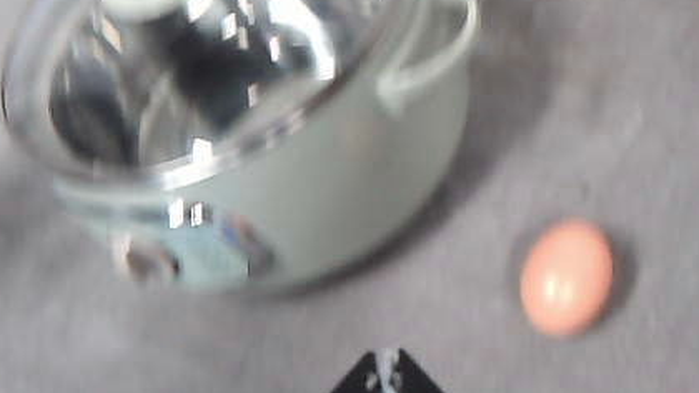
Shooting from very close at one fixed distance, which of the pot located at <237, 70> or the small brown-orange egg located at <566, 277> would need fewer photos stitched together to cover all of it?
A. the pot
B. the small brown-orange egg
B. the small brown-orange egg
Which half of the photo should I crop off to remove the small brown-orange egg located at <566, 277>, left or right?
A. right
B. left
A. right
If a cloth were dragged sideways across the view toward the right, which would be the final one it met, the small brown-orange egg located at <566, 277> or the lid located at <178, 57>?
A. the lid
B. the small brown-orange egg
B. the small brown-orange egg
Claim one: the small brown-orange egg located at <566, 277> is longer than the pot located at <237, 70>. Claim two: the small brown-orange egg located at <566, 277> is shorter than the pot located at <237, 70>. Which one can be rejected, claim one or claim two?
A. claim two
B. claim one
B. claim one
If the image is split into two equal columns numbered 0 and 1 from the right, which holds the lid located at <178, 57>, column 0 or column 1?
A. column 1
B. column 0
A. column 1
